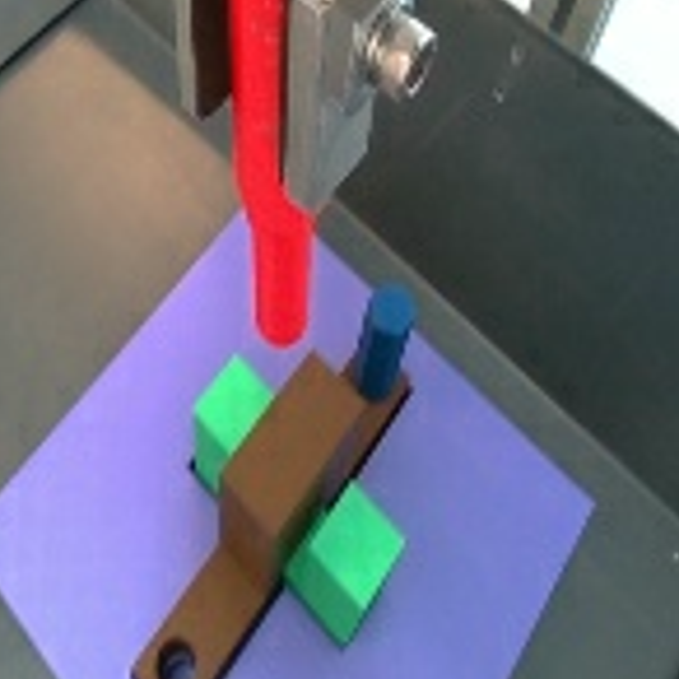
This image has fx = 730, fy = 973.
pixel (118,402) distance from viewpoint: 15.0 in
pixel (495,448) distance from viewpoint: 15.9 in
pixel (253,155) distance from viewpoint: 5.8 in
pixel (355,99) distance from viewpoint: 4.7 in
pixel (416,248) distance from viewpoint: 19.3 in
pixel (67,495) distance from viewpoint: 14.1 in
